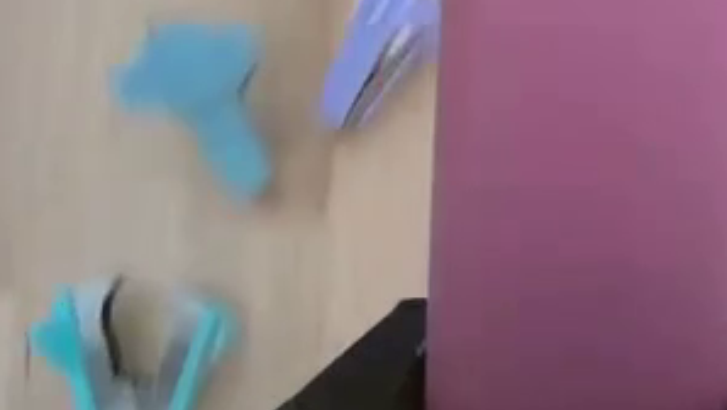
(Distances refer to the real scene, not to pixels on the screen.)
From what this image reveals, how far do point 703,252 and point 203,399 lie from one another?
19.1 centimetres

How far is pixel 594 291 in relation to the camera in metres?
0.070

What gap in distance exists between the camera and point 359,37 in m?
0.222

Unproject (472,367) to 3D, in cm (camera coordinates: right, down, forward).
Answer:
(1.0, 1.5, 7.4)

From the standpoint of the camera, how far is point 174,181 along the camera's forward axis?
251 millimetres

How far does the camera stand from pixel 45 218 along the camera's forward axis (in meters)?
0.253

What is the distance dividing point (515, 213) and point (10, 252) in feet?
0.709

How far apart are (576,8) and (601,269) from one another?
0.077 feet

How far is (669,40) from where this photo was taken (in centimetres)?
6.7

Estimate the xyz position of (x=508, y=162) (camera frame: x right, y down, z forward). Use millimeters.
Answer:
(13, -4, 70)

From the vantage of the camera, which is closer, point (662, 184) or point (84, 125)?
point (662, 184)

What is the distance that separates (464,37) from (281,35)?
19.4 centimetres

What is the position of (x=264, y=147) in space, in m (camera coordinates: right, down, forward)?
(-0.029, -0.018, 0.250)

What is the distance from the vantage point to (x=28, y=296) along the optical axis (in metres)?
0.248

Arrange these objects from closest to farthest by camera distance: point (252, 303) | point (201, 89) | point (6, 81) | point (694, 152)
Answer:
point (694, 152), point (201, 89), point (252, 303), point (6, 81)

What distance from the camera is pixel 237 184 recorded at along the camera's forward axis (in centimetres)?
23.0

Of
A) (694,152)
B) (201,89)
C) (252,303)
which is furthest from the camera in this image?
(252,303)

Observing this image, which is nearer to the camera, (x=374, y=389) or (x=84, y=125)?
(x=374, y=389)

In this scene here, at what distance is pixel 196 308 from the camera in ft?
0.789

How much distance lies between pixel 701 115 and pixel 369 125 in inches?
7.22

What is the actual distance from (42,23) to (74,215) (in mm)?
65

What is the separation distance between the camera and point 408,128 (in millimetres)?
246
